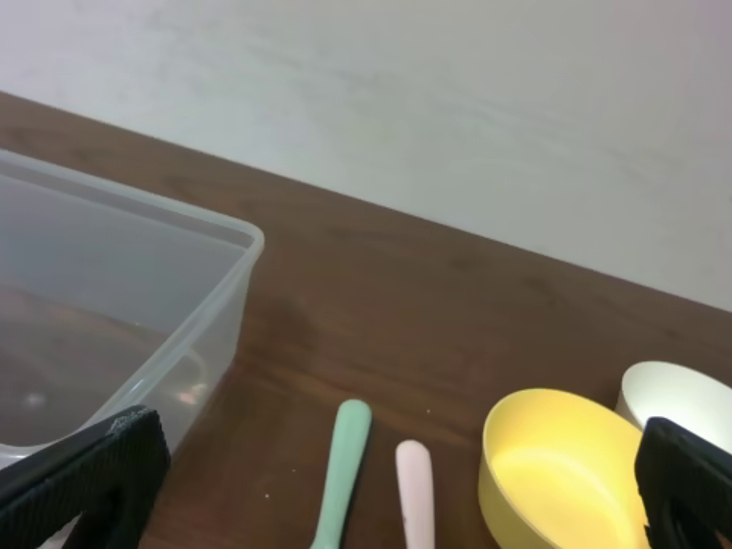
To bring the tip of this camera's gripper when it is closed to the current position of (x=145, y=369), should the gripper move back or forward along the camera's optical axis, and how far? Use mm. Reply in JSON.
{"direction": "forward", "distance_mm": 116}

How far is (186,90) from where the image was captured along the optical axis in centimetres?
60.5

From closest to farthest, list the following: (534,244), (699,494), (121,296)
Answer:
(699,494) → (121,296) → (534,244)

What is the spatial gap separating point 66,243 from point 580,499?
362 mm

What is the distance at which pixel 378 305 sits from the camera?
44.3cm

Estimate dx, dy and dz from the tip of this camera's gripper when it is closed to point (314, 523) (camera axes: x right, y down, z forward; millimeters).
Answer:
(-32, 96, 166)

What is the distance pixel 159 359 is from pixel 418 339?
23.8 cm

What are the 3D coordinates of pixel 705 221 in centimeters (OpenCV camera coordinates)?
(39.0, -6.1, 54.4)

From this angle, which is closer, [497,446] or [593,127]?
[497,446]

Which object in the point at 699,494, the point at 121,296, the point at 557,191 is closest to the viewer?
the point at 699,494

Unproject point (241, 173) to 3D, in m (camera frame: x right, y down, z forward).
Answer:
(-0.153, -0.126, 0.622)

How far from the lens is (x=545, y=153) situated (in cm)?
54.9

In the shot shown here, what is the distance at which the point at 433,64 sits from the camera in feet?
1.743

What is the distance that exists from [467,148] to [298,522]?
0.439 m

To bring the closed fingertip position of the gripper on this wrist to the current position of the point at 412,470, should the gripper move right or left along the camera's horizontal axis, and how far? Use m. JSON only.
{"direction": "right", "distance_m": 0.023}

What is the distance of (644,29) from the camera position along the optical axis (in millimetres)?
474

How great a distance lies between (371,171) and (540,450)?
1.266ft

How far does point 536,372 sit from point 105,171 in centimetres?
48.5

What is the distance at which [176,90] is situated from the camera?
608 mm

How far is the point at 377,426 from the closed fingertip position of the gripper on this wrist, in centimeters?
24.0

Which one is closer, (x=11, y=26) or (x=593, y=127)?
(x=593, y=127)

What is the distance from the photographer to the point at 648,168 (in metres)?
0.531

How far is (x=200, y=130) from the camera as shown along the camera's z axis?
0.626 m

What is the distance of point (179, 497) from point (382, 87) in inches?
17.83

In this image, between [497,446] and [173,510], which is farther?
[497,446]

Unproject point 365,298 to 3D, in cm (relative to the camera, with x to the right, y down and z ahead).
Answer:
(0.0, 2.1, 44.8)

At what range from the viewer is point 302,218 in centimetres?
55.3
